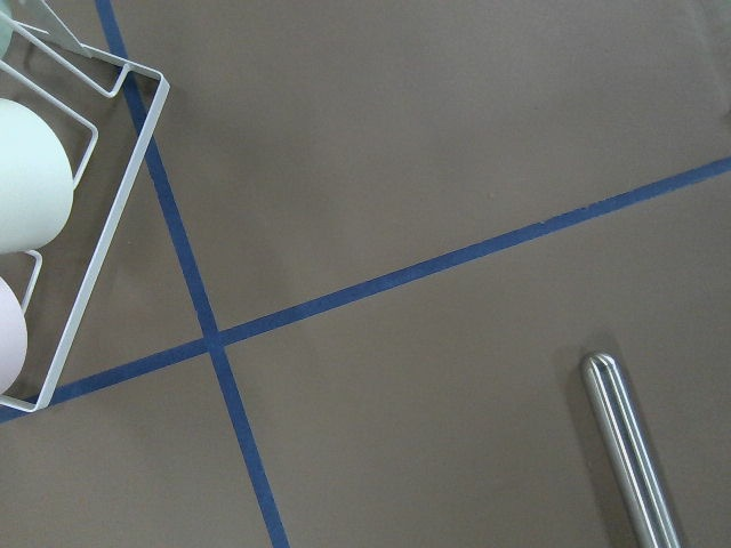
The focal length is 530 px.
Looking through the camera, the point at x=712, y=66 is about 38.1 cm away.
From the look of it, the point at x=255, y=422 is 34.1 cm from the camera.
In camera coordinates, the point at x=201, y=232 has a depth of 34.7 cm.
